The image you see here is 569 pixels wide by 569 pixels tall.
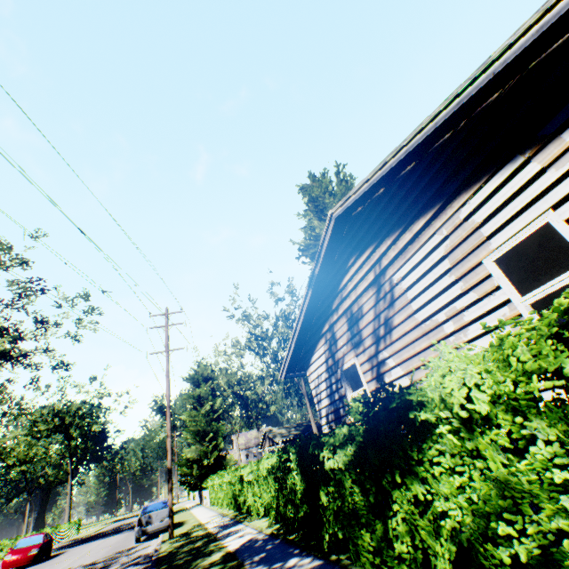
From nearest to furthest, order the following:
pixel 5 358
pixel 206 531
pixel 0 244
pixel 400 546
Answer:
pixel 400 546, pixel 206 531, pixel 0 244, pixel 5 358

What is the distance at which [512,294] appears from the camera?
13.1 feet

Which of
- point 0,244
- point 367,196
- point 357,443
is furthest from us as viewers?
point 0,244

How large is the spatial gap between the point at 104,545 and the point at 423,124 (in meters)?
27.7

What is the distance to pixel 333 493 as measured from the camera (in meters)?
4.91

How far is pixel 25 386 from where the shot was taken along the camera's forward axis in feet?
78.6

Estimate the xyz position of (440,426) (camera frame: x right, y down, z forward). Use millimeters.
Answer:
(1640, 1490, 2990)

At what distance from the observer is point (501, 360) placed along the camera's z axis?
8.74 feet

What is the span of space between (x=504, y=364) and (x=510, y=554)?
1.68 meters

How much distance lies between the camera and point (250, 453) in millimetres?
72625

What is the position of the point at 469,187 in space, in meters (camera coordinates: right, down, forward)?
(2.95, -1.55, 4.53)

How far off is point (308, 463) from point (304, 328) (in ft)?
14.4

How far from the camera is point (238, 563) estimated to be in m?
6.41

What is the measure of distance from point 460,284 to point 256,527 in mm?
10556

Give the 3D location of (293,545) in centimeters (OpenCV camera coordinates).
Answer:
(22, 606, 661)

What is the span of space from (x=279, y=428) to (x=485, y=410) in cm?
4824

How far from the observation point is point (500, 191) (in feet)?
13.5

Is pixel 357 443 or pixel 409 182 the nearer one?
pixel 357 443

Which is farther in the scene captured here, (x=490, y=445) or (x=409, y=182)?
(x=409, y=182)

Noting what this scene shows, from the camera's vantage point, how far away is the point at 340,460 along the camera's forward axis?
4.61 meters

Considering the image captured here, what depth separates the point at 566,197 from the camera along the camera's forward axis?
11.3ft

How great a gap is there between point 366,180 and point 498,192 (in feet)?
7.91

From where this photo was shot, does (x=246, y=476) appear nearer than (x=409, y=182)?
No
